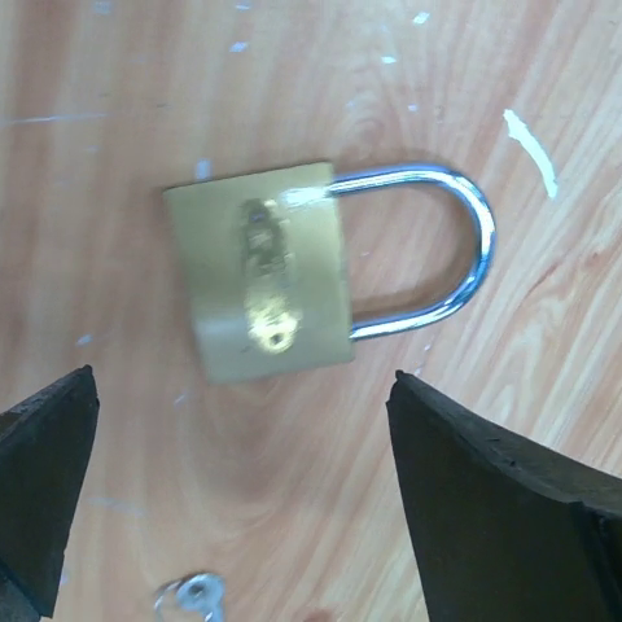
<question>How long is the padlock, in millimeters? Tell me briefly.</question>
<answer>Measured along its longest side, the padlock is about 100 millimetres.</answer>
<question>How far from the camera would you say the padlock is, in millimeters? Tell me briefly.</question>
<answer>In this image, the depth of the padlock is roughly 170 millimetres.</answer>
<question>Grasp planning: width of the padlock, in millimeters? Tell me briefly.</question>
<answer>Width-wise, the padlock comes in at 58 millimetres.</answer>
